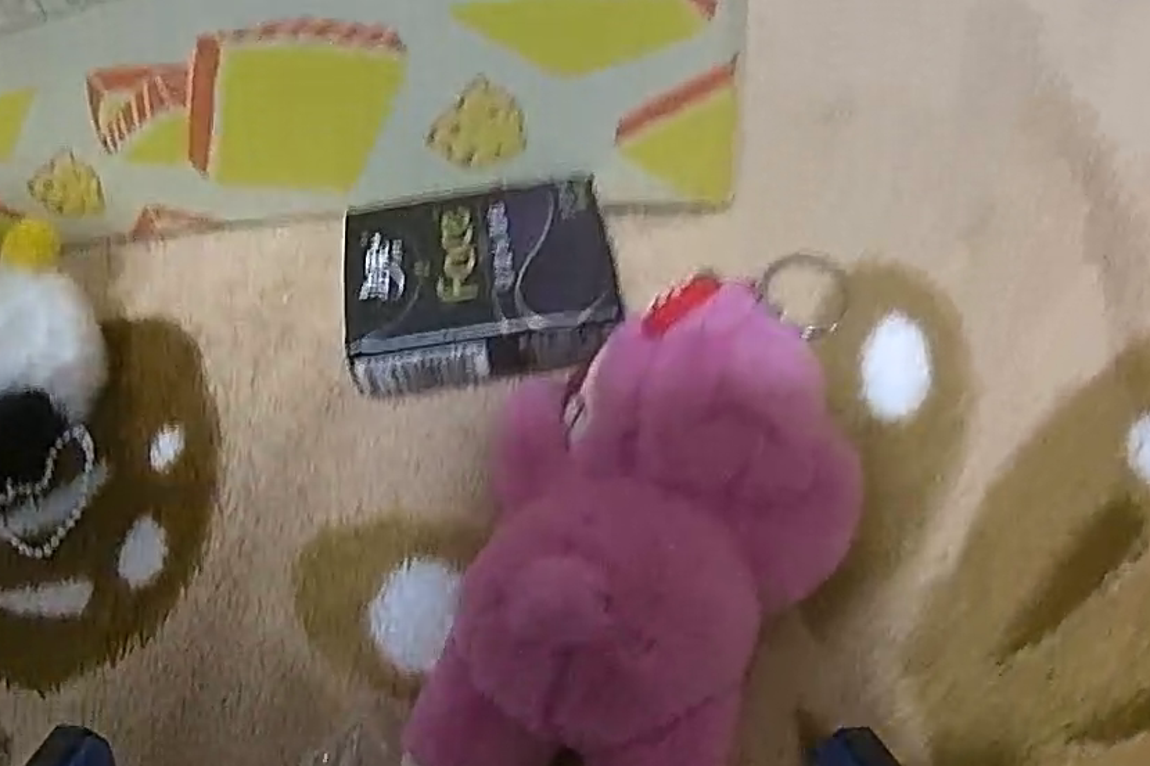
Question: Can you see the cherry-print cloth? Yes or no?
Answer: No.

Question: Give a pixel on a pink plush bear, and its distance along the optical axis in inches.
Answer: 633,557, 5.7 inches

